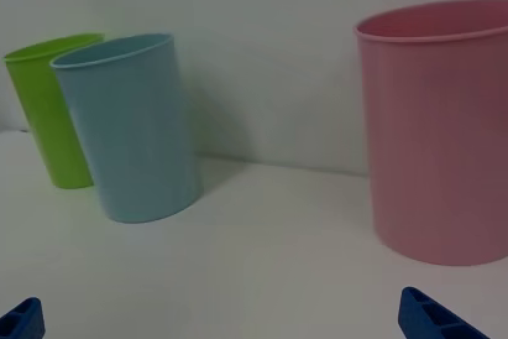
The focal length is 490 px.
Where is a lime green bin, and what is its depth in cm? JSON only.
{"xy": [38, 93], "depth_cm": 69.7}
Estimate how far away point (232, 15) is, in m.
0.620
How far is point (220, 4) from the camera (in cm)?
62.2
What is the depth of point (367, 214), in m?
0.546
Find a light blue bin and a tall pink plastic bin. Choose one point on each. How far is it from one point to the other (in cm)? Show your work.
Light blue bin: pixel (130, 118), depth ~ 55.9 cm
Tall pink plastic bin: pixel (443, 107), depth ~ 37.1 cm
Difference across the image ~ 27.3 cm
Depth difference = 55.9 - 37.1 = 18.8 cm
Distance = sqrt(difference across the image**2 + depth difference**2) = sqrt(27.3**2 + 18.8**2) = 33.1 cm
